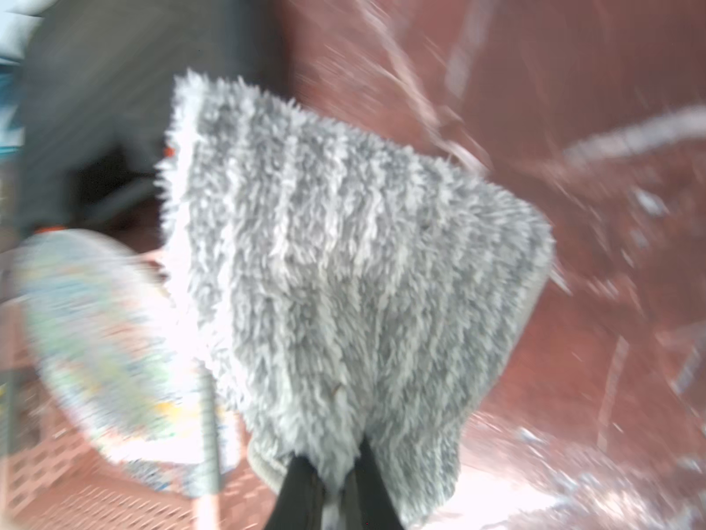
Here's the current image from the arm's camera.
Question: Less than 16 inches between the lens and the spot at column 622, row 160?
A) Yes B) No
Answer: A

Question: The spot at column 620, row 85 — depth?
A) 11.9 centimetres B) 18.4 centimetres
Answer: B

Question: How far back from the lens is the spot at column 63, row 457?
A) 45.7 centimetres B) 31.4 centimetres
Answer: B

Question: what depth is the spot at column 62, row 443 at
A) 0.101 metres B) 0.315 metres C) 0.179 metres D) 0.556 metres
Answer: B

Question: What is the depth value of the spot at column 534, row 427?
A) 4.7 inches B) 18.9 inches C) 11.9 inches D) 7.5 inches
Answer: D

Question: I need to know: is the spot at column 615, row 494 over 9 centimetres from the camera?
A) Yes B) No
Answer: A

